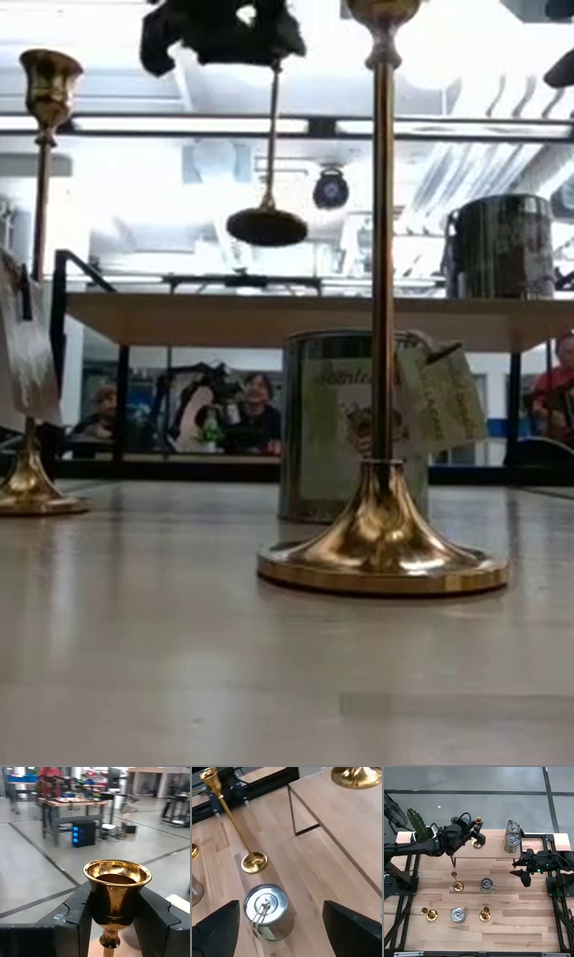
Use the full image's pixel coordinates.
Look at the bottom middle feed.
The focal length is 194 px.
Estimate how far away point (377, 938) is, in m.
0.063
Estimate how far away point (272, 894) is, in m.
0.326
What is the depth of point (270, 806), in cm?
61.8
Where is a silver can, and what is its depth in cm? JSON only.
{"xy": [269, 910], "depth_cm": 31.2}
